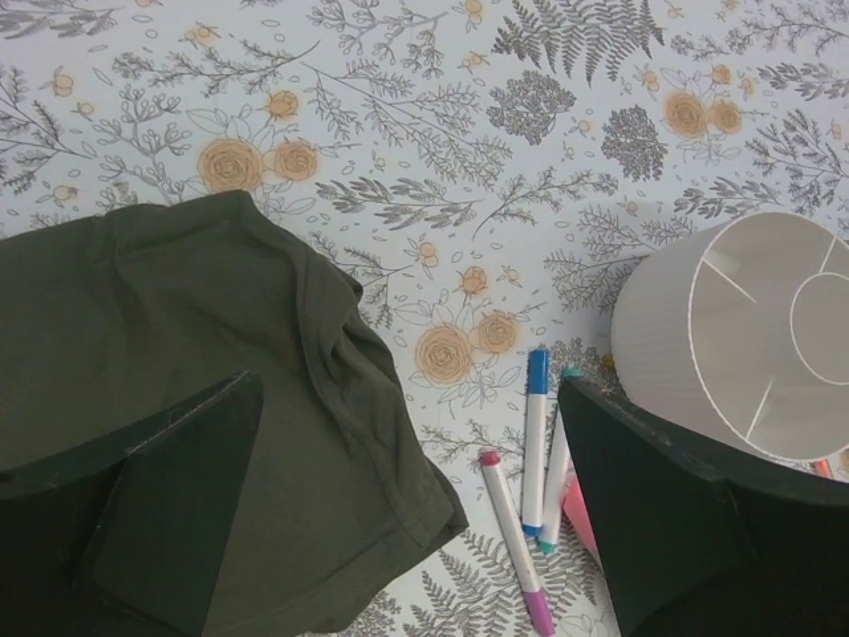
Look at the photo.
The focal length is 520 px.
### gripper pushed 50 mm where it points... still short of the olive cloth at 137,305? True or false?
True

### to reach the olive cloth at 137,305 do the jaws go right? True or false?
False

